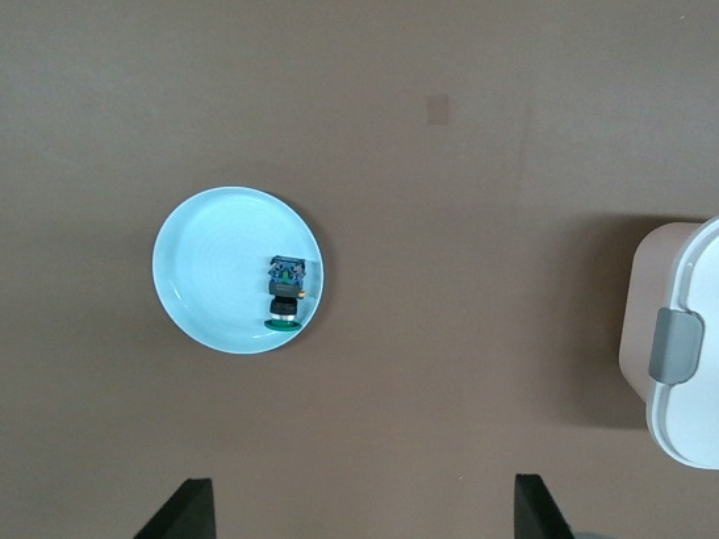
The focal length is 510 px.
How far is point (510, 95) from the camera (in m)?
0.531
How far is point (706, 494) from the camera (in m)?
0.639
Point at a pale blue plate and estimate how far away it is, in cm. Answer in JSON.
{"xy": [218, 241], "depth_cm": 56.1}
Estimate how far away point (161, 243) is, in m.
0.548
